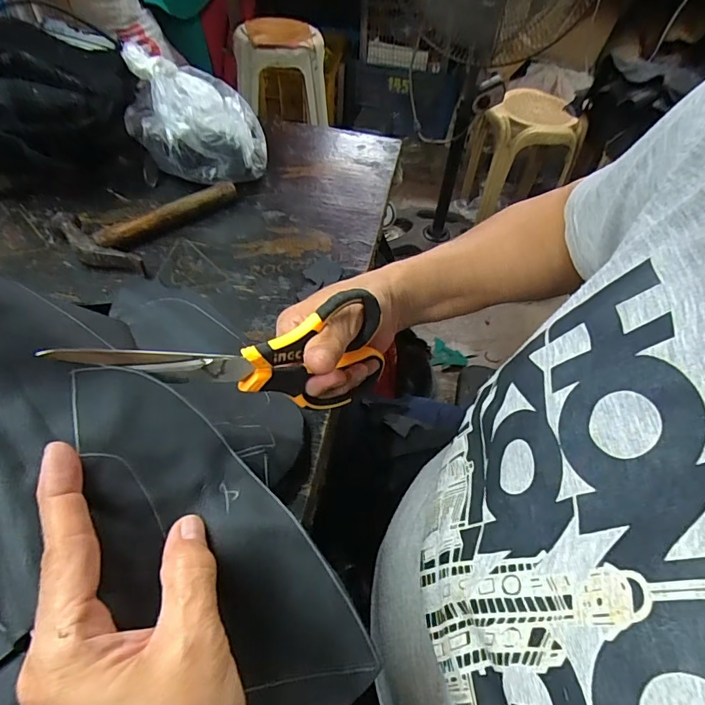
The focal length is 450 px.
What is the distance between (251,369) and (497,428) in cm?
14.8

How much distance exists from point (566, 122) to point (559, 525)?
151.1 centimetres

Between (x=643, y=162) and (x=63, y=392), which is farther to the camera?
(x=643, y=162)

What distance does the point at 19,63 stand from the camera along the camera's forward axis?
0.519 m

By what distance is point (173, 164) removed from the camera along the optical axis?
54.6 cm

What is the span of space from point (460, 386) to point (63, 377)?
58.4cm

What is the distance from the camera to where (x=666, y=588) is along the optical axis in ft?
0.477

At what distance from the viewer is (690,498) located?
154mm

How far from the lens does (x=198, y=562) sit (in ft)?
0.630

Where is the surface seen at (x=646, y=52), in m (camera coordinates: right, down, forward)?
(1.020, -1.041, 1.575)

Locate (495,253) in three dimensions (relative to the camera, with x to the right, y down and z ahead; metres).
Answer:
(0.114, -0.078, 0.361)

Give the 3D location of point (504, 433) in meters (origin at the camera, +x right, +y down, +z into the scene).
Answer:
(0.084, 0.045, 0.250)

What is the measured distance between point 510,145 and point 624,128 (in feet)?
1.052

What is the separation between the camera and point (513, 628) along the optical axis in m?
0.189

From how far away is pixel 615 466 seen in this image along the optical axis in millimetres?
186

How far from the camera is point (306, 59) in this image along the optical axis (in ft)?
4.695

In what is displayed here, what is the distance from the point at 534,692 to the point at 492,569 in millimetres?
52

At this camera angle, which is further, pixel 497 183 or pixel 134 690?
pixel 497 183

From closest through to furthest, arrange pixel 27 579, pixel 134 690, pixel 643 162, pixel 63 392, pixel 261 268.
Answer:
pixel 134 690 < pixel 27 579 < pixel 63 392 < pixel 643 162 < pixel 261 268

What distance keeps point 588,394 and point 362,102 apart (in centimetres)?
211.5

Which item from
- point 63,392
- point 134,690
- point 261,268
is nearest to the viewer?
point 134,690

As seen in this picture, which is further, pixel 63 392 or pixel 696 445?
pixel 63 392

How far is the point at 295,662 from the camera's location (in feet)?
0.689
